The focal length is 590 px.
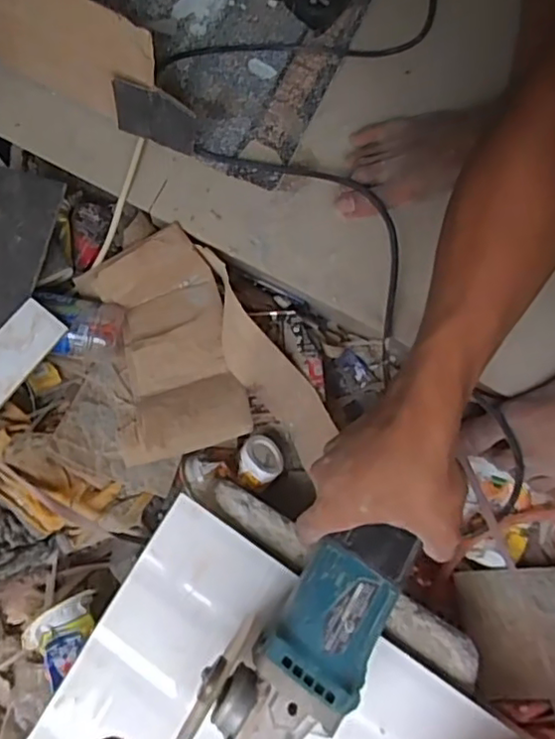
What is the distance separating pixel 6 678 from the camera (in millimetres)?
579

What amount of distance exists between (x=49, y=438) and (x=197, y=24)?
1.505ft

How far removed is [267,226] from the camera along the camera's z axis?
587 millimetres

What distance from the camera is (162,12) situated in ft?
1.84

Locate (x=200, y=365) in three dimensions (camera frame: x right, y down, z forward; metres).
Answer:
(-0.080, -0.009, 0.596)

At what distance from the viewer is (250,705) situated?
0.46 meters

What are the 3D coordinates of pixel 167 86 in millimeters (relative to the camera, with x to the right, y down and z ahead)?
(-116, -301, 567)

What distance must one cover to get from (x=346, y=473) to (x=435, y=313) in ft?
0.42

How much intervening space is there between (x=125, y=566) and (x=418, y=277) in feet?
1.31

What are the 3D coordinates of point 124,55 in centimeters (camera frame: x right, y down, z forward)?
(-13.2, -27.4, 45.4)

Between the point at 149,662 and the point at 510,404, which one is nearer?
the point at 149,662

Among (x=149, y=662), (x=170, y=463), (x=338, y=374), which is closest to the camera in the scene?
(x=149, y=662)

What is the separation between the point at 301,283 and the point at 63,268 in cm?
24.8

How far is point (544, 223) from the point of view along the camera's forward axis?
39.9cm

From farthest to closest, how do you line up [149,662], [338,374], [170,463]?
[338,374] > [170,463] > [149,662]

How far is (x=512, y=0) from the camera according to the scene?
2.023 ft

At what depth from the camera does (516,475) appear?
62.1cm

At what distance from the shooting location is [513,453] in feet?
2.02

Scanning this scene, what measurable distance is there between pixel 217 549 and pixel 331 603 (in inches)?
4.29

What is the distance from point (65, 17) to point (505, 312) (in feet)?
1.39

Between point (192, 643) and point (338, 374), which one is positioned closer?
point (192, 643)

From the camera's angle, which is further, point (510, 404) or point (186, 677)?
point (510, 404)

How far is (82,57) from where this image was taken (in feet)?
1.56
